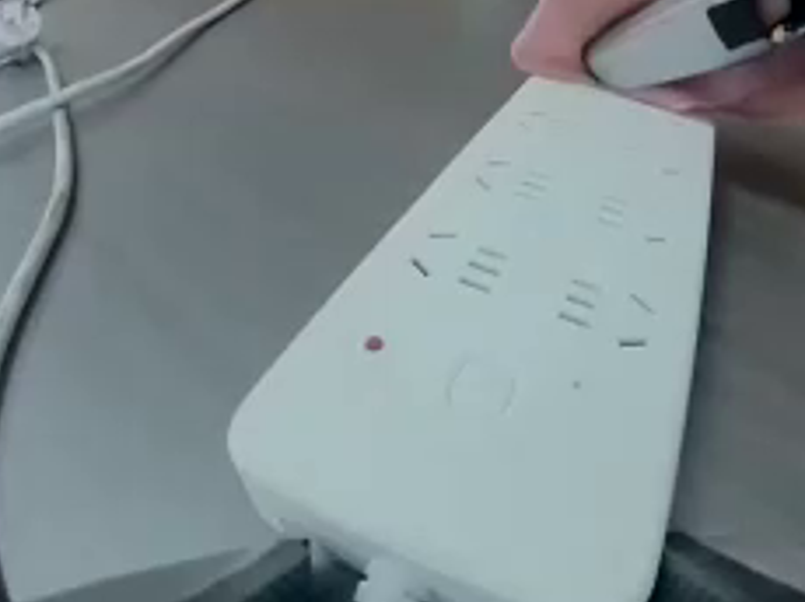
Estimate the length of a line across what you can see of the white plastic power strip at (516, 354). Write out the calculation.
Real span ≈ 8.2 cm
Opposite edges: (330, 297), (685, 407)
Span in the image = sqrt((685 - 330)^2 + (407 - 297)^2) = 372 px
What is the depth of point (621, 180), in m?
0.17
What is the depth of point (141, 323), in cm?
14.4
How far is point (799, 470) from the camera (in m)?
0.13
